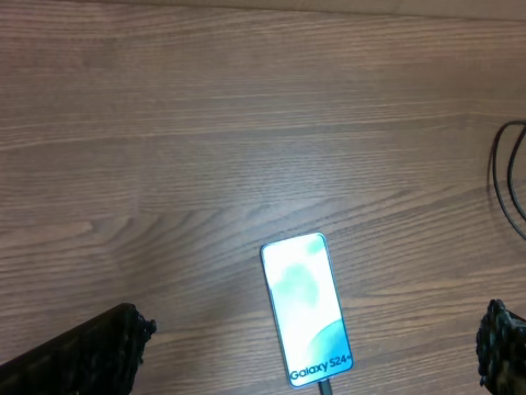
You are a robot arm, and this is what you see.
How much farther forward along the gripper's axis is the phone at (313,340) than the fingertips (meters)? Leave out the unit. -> 0.215
